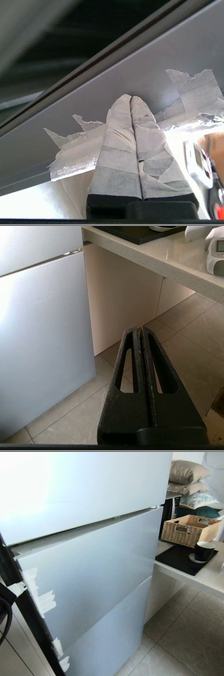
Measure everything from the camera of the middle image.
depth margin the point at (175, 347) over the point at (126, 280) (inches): 14.7
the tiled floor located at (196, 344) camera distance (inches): 56.9
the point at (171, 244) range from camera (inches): 23.9
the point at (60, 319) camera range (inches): 31.9
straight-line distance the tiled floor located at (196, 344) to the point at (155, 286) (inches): 21.2
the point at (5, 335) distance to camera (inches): 27.3
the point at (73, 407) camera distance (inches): 44.3
